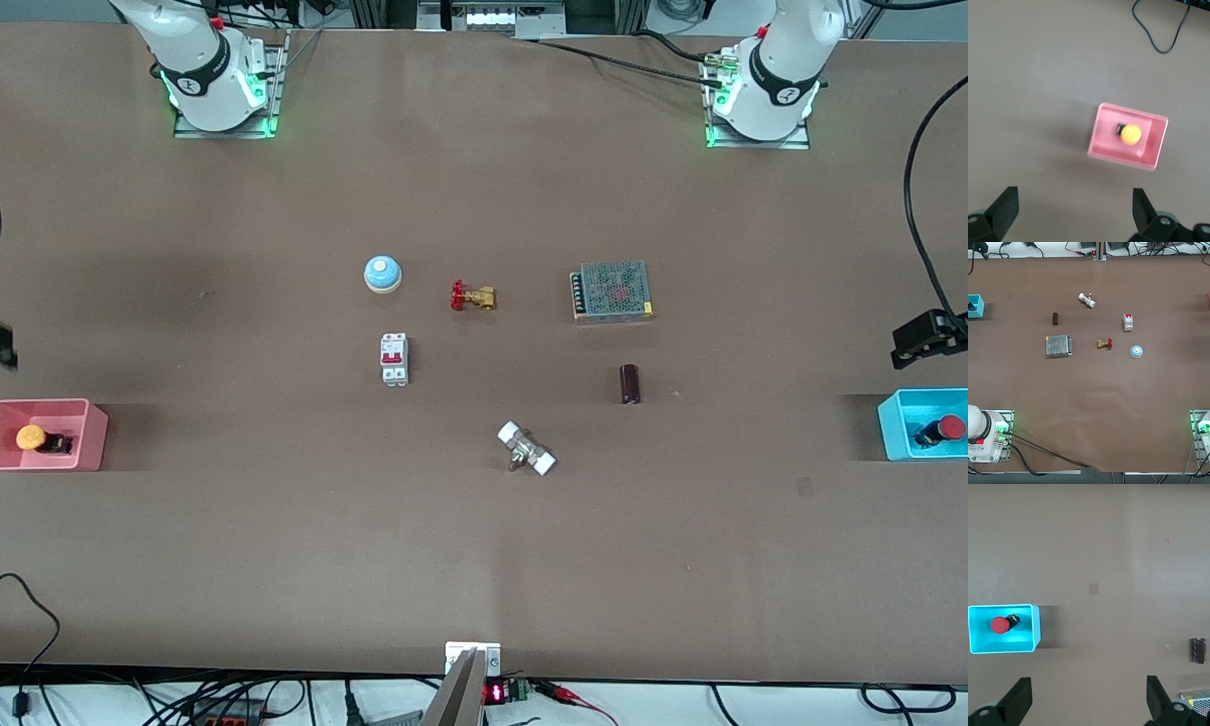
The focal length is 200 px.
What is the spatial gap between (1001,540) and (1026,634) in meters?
0.25

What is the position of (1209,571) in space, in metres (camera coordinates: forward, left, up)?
(0.487, -0.315, 0.086)

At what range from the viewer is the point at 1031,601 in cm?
51.2

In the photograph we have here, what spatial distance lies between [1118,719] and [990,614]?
435mm

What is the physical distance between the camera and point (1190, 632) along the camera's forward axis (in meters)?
0.50

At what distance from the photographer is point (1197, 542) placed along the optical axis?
485 mm

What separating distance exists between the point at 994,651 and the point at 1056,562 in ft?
0.84

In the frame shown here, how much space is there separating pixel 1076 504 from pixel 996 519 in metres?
0.20

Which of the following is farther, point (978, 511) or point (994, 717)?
point (978, 511)

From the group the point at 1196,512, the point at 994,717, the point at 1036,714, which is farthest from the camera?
the point at 1036,714

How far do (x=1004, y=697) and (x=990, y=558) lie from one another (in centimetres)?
47.0

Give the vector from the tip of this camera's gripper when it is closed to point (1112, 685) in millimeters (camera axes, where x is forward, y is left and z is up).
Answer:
(349, -60, -151)

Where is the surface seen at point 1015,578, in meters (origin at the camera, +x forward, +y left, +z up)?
(0.510, 0.187, 0.067)

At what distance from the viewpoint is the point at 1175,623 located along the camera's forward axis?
498 mm

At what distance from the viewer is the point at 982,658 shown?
1.720 feet

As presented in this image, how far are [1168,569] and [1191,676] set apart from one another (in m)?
0.29

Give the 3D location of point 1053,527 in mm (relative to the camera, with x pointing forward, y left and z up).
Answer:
(500, 89, 195)

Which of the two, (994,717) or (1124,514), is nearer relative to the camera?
(994,717)

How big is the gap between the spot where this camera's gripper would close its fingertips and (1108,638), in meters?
0.35

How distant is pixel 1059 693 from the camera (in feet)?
1.71

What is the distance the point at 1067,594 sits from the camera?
0.51 m

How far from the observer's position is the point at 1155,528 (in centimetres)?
48.8

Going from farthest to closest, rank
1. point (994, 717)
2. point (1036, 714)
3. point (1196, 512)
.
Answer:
1. point (1036, 714)
2. point (1196, 512)
3. point (994, 717)

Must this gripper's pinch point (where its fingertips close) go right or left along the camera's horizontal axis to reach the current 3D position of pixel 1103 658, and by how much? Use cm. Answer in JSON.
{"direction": "right", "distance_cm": 3.8}

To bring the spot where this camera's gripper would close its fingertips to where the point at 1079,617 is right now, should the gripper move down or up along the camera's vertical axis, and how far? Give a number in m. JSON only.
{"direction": "up", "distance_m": 0.031}

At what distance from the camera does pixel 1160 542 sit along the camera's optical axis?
1.606ft

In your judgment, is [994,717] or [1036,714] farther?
[1036,714]
